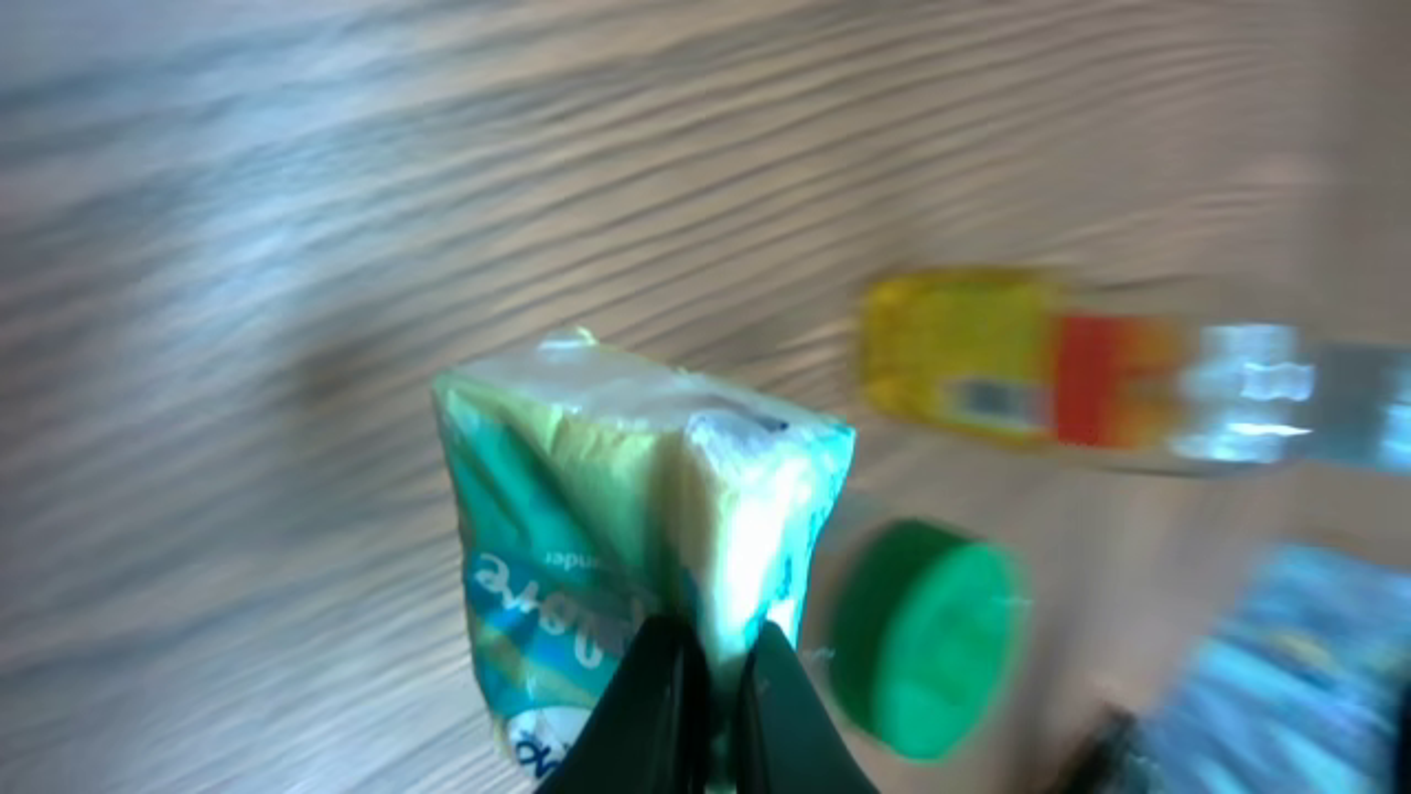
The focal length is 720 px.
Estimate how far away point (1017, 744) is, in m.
0.433
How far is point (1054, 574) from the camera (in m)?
0.426
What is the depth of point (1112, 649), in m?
0.506
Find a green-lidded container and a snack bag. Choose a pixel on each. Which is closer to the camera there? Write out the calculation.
Green-lidded container: pixel (933, 605), depth ≈ 19.2 cm
Snack bag: pixel (649, 477), depth ≈ 8.5 cm
Compare the depths: 8.5 < 19.2
Closer: snack bag
